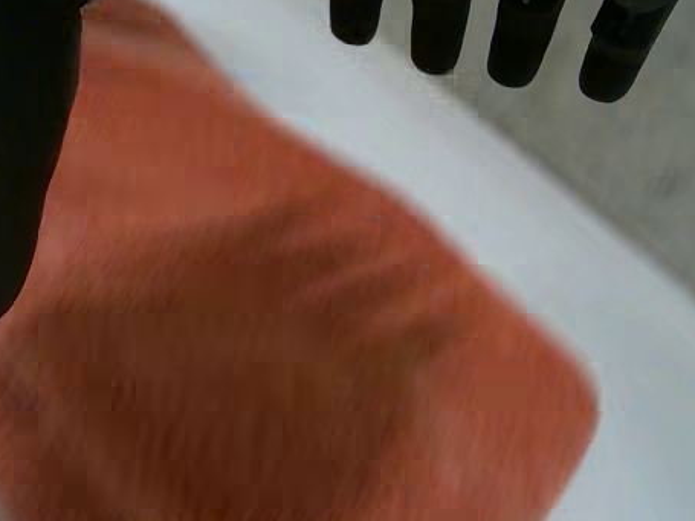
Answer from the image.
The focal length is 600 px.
Find the distance between the spot at pixel <426, 202> and the camera.
=> 405 mm
Would you say the spot at pixel <494, 89> sits under 300 mm away from the camera?
=> no
Give the 3D distance separating the spot at pixel <426, 202> and the spot at pixel <297, 32>.
=> 251 mm
Judging by depth only, is the spot at pixel <532, 211> nearer to the viewer than the spot at pixel <680, 375>?
=> no
At what distance from the camera does the spot at pixel <620, 236> appear?
=> 652 mm
Depth estimate for the spot at pixel <297, 32>, please.
=> 560 mm
